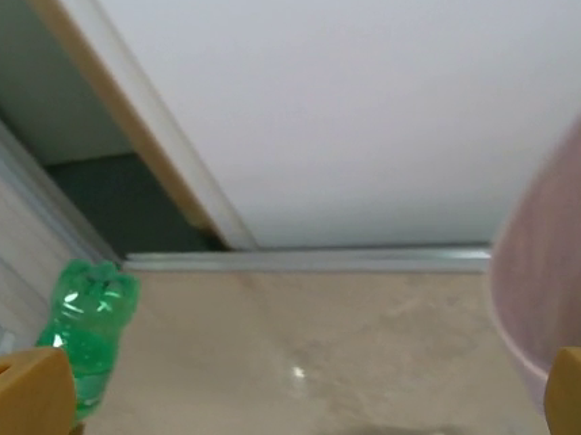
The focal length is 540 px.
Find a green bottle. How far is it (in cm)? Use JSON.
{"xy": [95, 298], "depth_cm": 38.8}
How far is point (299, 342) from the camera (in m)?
0.703
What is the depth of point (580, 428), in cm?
8.3
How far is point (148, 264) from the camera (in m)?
0.993
